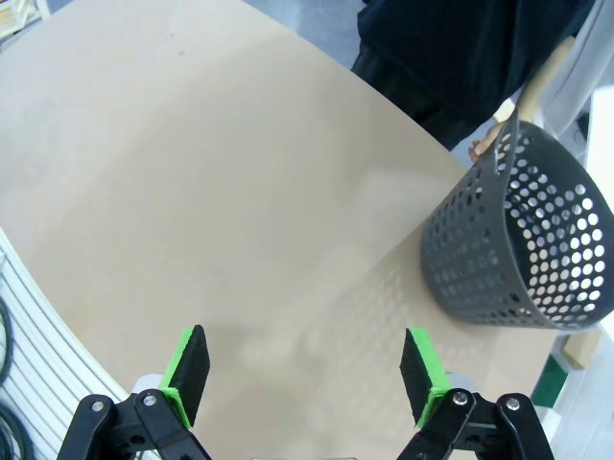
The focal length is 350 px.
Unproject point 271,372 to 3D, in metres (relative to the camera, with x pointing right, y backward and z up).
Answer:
(-0.043, -0.396, -0.159)

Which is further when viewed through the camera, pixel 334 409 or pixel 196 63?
pixel 196 63

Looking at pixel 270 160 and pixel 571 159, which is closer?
pixel 571 159

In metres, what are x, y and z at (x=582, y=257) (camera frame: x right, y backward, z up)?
(0.375, -0.369, -0.024)

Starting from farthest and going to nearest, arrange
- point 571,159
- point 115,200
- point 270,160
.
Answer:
point 270,160 → point 115,200 → point 571,159

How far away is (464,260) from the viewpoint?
35.4 centimetres

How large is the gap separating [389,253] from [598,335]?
4.520ft

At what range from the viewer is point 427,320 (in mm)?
454

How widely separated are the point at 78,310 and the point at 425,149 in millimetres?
564

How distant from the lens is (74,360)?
1.270 ft

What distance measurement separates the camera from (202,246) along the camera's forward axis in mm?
421

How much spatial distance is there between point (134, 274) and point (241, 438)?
239 millimetres

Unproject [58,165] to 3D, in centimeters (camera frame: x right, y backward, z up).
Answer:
(-36.4, -40.8, 10.9)

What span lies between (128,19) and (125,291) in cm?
51.5

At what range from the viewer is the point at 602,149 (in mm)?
722

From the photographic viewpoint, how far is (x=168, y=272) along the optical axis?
40.4 cm

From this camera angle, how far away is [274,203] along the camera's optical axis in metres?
0.457

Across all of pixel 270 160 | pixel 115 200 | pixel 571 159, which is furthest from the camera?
pixel 270 160

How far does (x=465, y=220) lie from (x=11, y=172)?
0.630m

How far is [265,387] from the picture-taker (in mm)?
389

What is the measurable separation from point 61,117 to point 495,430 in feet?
2.022

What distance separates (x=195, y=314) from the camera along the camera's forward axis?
0.396 m

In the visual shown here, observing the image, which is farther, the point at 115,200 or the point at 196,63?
the point at 196,63
